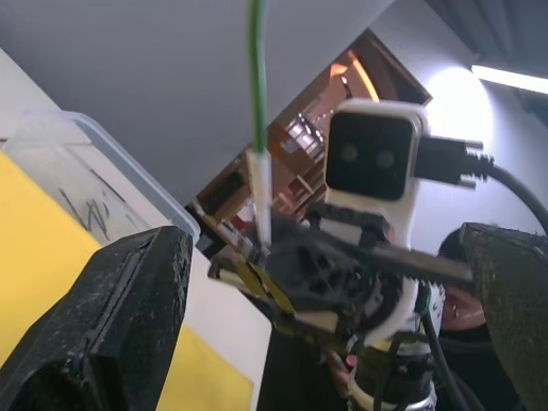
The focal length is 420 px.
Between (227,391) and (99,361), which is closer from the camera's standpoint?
(99,361)

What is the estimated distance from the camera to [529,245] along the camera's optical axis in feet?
0.26

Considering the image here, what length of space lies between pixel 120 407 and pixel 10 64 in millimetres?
726

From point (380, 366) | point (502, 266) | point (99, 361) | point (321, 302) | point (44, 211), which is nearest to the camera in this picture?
point (99, 361)

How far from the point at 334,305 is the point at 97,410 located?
0.13m

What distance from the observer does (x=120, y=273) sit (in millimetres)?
74

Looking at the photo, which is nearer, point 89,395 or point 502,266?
point 89,395

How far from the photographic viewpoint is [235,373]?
0.44 meters

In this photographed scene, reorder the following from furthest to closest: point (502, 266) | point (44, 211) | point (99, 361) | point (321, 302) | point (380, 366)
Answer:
point (44, 211) > point (380, 366) > point (321, 302) > point (502, 266) > point (99, 361)

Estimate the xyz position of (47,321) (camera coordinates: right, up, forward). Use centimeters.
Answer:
(-3.6, -1.8, 6.7)

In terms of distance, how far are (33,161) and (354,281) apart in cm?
36.7

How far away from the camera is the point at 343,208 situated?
7.57 inches

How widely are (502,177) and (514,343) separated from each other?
127 mm

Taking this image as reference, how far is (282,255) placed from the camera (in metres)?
0.18

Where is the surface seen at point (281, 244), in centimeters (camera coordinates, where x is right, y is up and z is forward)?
(0.3, -1.7, 18.2)

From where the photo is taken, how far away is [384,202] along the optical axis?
0.613ft

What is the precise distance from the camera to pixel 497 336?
8.6 cm

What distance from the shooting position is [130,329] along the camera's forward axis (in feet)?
0.21

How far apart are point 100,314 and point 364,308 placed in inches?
5.51

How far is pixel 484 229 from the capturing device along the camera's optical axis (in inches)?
3.74

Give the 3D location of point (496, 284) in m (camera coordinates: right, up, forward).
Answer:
(0.048, -0.017, 0.087)

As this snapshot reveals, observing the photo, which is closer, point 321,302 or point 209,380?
point 321,302

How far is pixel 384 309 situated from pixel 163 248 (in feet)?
0.44
